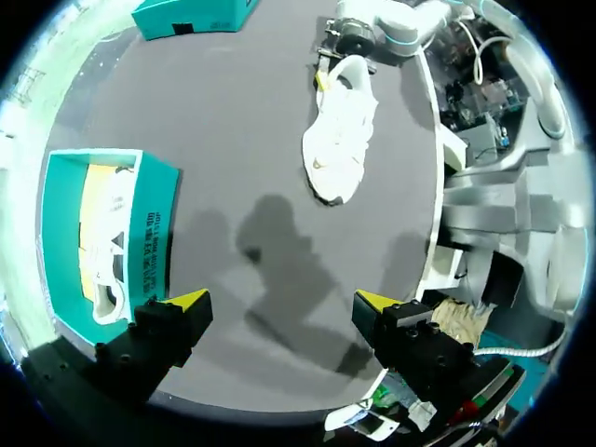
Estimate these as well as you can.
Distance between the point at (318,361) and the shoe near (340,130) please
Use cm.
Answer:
approx. 51 centimeters
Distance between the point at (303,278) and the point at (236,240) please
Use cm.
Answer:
approx. 15 centimeters
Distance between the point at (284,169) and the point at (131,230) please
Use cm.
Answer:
approx. 28 centimeters
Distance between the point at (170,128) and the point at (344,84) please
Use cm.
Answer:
approx. 37 centimeters
